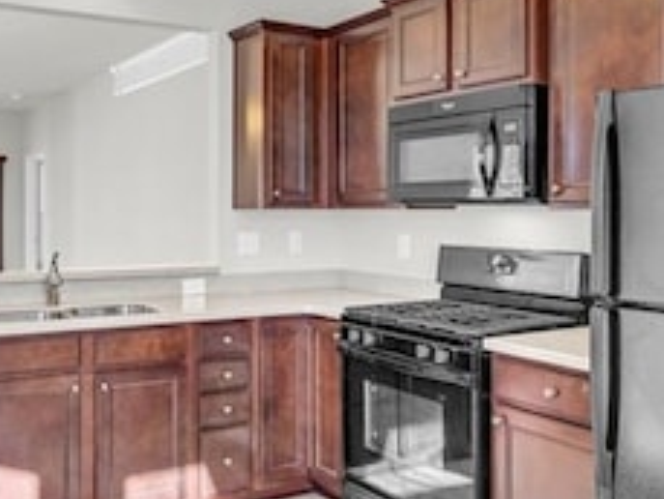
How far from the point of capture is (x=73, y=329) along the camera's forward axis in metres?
3.15

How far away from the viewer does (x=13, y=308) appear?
3567mm

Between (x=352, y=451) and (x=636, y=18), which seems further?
(x=352, y=451)

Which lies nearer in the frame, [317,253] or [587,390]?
[587,390]

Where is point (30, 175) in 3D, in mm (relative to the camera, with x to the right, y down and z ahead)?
(-2315, -568, 5974)

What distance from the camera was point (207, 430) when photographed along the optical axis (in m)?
3.55

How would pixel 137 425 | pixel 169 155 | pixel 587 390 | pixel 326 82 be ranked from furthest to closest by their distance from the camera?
pixel 169 155 > pixel 326 82 > pixel 137 425 > pixel 587 390

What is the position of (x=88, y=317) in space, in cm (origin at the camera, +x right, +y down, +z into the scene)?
(-105, 29, 340)

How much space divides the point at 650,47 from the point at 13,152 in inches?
185

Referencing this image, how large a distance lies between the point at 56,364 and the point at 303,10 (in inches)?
95.2

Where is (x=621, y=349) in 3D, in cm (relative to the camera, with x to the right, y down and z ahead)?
(73, 25, 226)

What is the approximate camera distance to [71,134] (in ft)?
20.2

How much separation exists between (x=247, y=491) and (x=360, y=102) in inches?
74.6

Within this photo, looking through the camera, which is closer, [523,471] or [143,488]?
[523,471]

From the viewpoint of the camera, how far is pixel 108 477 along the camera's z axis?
3285 millimetres

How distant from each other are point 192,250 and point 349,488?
5.71 feet

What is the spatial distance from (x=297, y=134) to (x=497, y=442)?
1899 millimetres

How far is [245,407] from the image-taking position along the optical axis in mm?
3663

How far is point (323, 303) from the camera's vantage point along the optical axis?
12.7 ft

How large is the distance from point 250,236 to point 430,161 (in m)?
1.25

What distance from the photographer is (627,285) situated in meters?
2.25

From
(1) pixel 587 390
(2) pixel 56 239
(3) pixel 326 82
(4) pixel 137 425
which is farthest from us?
(2) pixel 56 239

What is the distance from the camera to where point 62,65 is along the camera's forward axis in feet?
18.2
